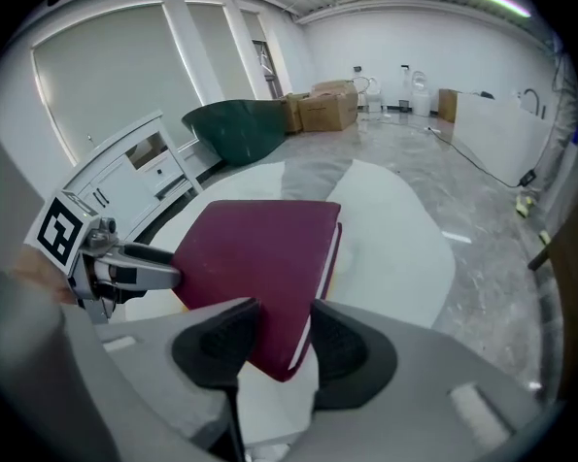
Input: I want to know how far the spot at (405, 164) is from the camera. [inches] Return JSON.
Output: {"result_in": 30.6}
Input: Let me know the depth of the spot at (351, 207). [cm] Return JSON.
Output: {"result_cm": 31.5}
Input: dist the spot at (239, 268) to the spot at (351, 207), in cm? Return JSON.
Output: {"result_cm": 28.0}
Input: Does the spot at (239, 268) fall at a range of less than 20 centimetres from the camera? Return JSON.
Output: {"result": true}
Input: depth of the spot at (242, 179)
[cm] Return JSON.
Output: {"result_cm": 61.5}
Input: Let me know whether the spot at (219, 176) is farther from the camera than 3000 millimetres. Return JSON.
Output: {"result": false}
